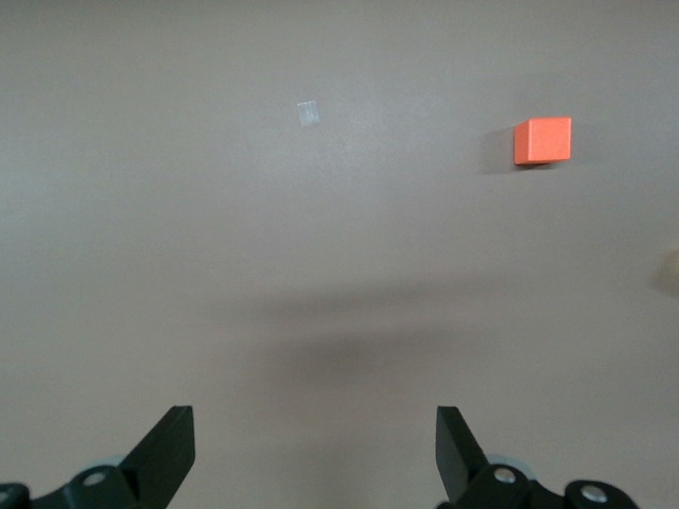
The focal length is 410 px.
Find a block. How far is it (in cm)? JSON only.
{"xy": [541, 138], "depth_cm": 48.3}
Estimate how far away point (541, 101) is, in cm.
51.7
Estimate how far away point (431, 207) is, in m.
0.54
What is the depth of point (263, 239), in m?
0.55
